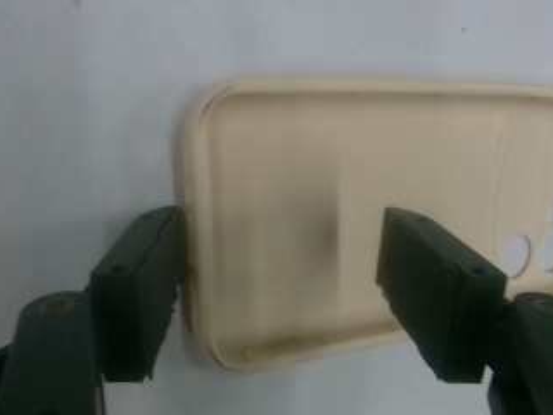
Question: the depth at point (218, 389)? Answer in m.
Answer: 0.119 m.

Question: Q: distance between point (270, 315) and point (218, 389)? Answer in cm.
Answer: 2.9 cm.

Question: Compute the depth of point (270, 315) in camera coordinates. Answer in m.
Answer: 0.121 m.

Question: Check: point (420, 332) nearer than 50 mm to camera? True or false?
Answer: False.

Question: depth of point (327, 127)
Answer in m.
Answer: 0.117 m.

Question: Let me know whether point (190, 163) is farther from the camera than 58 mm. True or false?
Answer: True.

